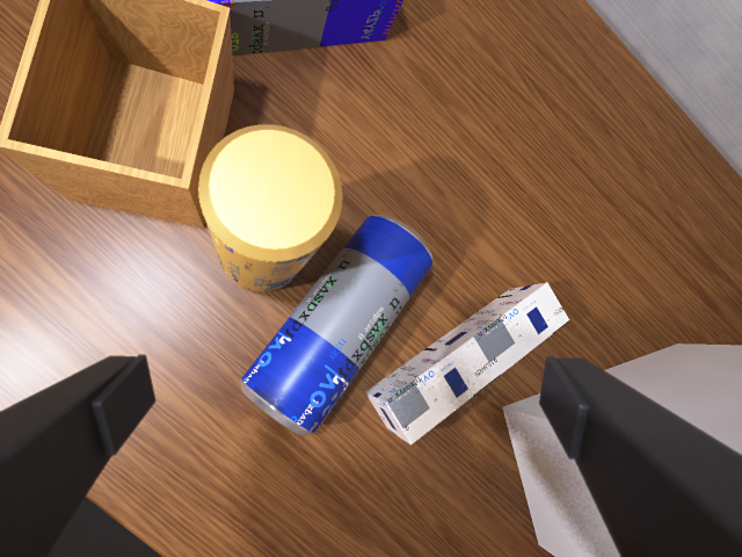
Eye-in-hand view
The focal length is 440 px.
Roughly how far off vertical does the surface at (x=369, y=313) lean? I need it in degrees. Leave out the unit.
75
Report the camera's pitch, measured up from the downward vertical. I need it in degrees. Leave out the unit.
17
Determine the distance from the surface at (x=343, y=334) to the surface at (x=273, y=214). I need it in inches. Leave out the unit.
4
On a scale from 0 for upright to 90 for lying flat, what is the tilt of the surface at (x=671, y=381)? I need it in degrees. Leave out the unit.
0
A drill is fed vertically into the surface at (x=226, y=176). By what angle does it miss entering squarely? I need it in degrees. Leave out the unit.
0
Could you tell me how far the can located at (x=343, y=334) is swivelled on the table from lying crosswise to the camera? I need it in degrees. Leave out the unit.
53
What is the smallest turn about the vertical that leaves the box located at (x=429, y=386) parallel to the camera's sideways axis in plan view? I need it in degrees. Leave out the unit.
33
